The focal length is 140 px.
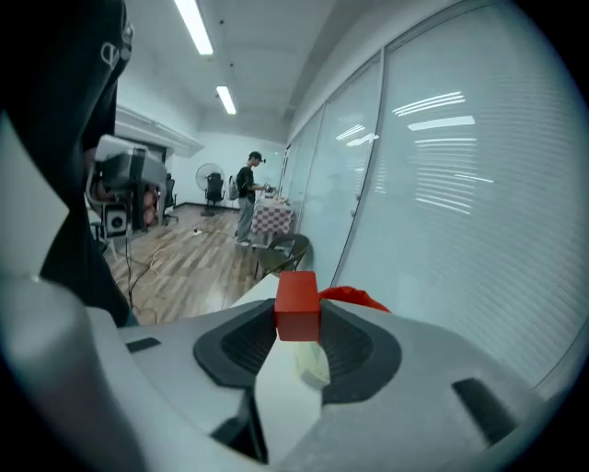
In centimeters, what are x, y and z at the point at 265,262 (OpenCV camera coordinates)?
(-30.5, 32.4, 140.7)

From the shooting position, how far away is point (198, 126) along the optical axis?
3.308 m

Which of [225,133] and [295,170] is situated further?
[225,133]

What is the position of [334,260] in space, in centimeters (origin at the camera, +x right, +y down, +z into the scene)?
(30.0, 22.0, 100.7)

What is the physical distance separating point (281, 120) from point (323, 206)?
14.944ft

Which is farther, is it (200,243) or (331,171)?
(200,243)

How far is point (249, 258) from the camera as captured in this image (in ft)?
6.957

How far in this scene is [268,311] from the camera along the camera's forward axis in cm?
8.5

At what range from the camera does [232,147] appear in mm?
3948

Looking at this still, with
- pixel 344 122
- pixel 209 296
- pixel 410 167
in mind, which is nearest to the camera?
pixel 410 167

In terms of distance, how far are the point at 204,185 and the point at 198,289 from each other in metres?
3.705

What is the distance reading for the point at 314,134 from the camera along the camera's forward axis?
1795 millimetres

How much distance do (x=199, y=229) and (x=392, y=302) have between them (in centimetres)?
340.0

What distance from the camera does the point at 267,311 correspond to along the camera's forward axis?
0.084 meters

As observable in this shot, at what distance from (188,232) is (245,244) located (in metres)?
1.290

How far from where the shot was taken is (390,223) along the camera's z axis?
1.937 feet

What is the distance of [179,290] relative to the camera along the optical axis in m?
1.171

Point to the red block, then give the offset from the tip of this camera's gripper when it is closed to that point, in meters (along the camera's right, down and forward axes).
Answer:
(297,305), offset (0.009, 0.000, -0.016)
